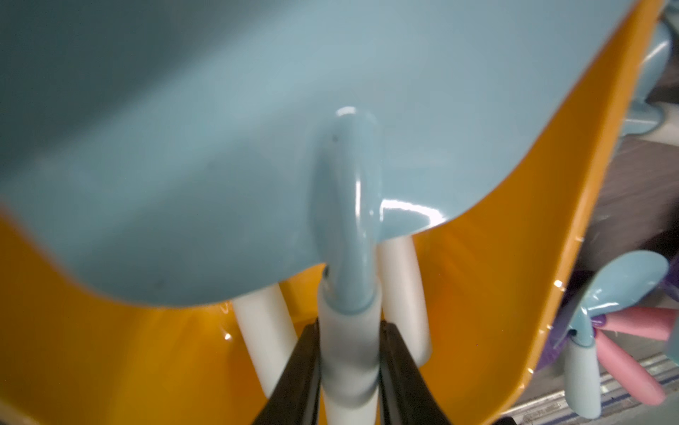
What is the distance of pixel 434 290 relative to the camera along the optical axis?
14.3cm

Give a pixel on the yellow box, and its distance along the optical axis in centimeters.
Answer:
(515, 257), 8.7 centimeters

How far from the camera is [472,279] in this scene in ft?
0.37

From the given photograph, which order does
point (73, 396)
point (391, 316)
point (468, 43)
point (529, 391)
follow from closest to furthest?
point (468, 43)
point (73, 396)
point (391, 316)
point (529, 391)

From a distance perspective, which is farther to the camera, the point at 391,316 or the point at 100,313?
the point at 391,316

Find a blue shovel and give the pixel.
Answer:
(257, 147)

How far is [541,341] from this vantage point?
8.9 centimetres

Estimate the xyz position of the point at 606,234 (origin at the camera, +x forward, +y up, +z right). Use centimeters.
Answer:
(16.8, -2.0, 18.6)

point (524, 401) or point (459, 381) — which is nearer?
point (459, 381)

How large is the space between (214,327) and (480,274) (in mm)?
139

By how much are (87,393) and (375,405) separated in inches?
3.53

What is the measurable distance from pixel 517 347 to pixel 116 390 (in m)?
0.15

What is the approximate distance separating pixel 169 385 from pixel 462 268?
0.463 feet

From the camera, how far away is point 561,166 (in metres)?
0.06

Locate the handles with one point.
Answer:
[264, 332]

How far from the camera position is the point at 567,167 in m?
0.06

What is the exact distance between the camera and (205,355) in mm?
122

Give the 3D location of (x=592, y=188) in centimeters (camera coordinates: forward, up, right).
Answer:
(6.1, 0.4, 6.3)

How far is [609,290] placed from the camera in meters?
0.16

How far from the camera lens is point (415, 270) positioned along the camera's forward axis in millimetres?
118
